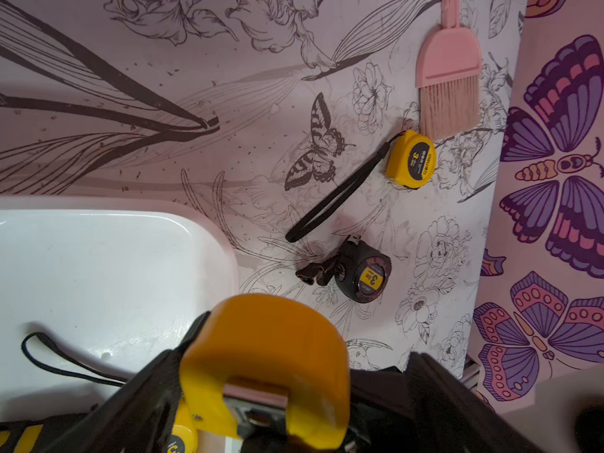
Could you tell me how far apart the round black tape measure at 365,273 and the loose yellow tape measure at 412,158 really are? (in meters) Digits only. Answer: 0.13
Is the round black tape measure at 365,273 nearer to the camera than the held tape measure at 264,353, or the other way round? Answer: held tape measure
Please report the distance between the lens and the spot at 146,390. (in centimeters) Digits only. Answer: 7
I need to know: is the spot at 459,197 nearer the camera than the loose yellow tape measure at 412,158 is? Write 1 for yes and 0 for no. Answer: 0
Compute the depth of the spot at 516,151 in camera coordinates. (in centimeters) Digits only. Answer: 43
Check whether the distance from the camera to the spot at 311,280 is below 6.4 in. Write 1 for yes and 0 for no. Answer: 0
